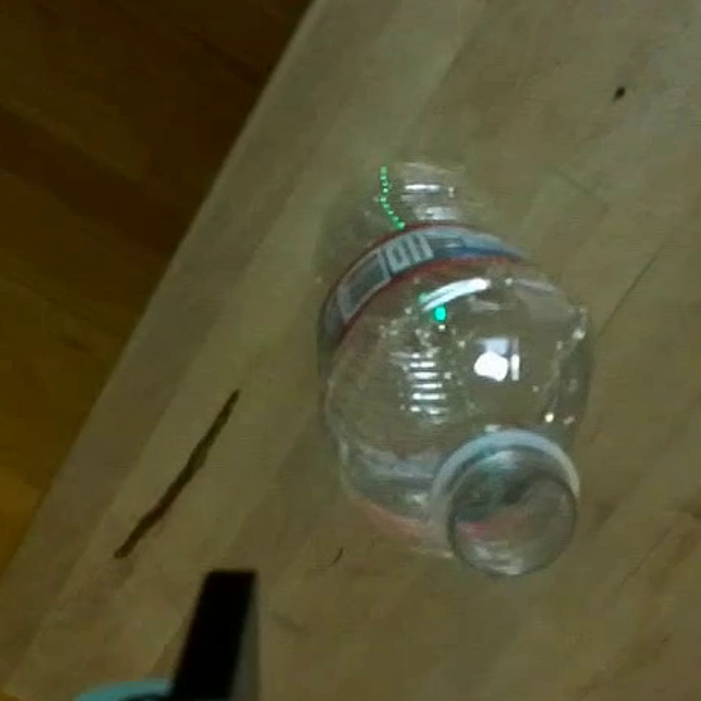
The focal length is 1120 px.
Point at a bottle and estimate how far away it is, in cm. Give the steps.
Location: (453, 329)
Edges: (322, 360), (588, 378)
Apparent span = √((588 − 322)² + (378 − 360)²) = 267 px
Physical span ≈ 5.9 cm
Depth = focal length × physical span / apparent span = 1120 × 5.9 / 267 = 24.7 cm
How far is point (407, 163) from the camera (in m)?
0.364
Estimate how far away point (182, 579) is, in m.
0.429
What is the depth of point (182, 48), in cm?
119.8
